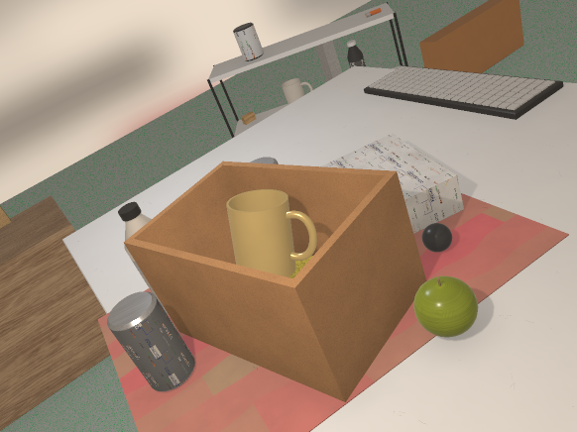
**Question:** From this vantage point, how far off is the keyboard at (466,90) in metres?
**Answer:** Around 1.080 metres.

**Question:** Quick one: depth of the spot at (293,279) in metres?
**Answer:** Around 0.502 metres.

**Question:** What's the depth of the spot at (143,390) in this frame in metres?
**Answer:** Around 0.698 metres.

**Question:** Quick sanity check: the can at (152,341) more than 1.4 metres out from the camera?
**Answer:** No.

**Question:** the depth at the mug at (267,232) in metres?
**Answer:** Around 0.654 metres.

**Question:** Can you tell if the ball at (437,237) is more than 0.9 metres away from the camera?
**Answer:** No.

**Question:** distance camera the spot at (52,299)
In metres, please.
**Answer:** Around 2.093 metres.

